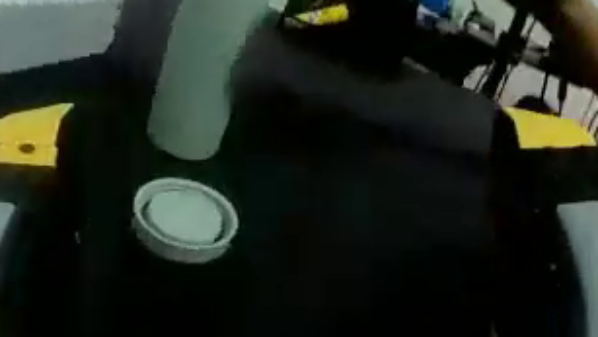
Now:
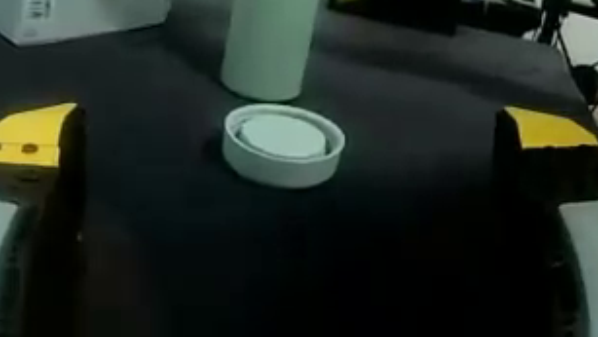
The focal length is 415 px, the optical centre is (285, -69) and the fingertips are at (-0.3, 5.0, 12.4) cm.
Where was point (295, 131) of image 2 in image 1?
[195, 212]
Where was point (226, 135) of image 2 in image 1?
[134, 210]
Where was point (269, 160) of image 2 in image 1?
[168, 243]
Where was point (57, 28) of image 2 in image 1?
[0, 63]
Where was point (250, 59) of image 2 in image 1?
[172, 120]
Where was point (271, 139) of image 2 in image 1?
[172, 220]
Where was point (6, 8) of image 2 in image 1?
out of view
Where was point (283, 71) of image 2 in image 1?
[201, 135]
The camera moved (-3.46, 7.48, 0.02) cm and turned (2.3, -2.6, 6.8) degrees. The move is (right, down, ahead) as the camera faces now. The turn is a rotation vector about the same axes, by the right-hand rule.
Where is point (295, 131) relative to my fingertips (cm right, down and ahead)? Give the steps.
In image 1: (195, 212)
Lens distortion: too large to triangulate
Estimated depth ~ 20.2 cm
Right of the camera ~ 0.5 cm
Down from the camera ~ 10.6 cm
Offset = (right, down, depth) - fingertips = (0.5, 10.6, 20.2) - (-0.3, 5.0, 12.4) = (0.8, 5.6, 7.8) cm
Between the fingers? no
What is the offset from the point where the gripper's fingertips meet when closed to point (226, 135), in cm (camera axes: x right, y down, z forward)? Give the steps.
In image 1: (134, 210)
Lens distortion: too large to triangulate
Estimated depth ~ 18.3 cm
Right of the camera ~ -2.8 cm
Down from the camera ~ 9.9 cm
Offset = (right, down, depth) - fingertips = (-2.8, 9.9, 18.3) - (-0.3, 5.0, 12.4) = (-2.5, 4.9, 5.9) cm
Between the fingers? no
